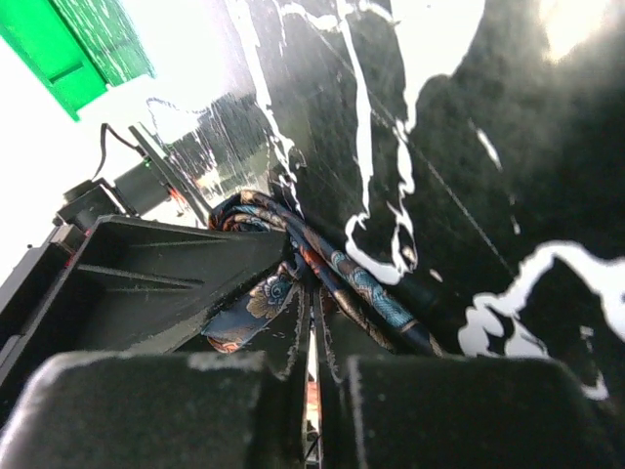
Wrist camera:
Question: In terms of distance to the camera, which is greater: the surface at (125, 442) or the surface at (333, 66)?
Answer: the surface at (333, 66)

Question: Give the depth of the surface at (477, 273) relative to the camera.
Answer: 2.5 in

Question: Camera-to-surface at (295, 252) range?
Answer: 5.4 in

